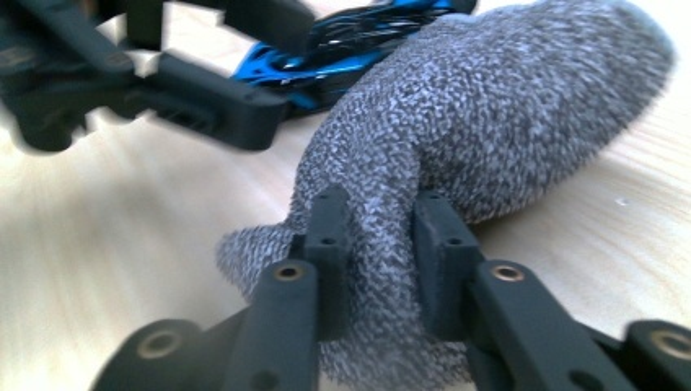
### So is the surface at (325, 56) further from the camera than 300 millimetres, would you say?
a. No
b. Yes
a

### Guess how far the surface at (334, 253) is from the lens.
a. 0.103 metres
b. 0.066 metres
b

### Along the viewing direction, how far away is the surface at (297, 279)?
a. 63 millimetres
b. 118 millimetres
a

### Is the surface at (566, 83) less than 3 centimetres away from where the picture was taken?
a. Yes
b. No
b

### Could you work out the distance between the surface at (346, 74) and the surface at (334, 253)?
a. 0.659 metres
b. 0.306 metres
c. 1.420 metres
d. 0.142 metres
d

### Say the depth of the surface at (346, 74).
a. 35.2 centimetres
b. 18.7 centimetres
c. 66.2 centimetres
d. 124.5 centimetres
b

